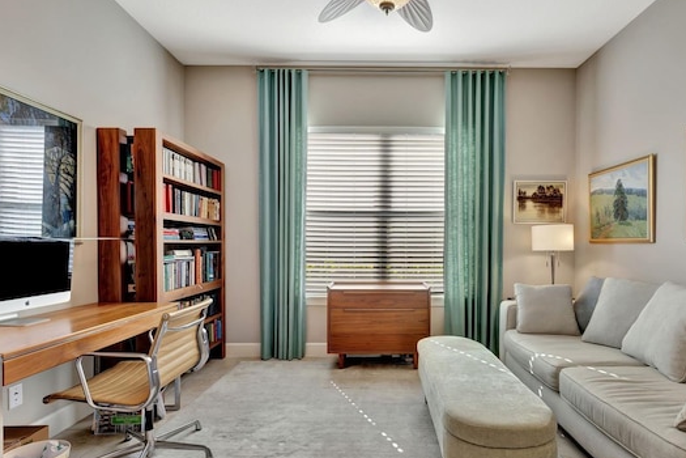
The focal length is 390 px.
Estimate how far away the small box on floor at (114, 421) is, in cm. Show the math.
Edge pixels: (93, 422), (142, 424)
Physical size ≈ 30.6 cm
Size in pixels = √((142 - 93)² + (424 - 422)²) = 49 px
Distance from the camera = focal length · physical size / size in pixels = 390 · 30.6 / 49 = 243.6 cm
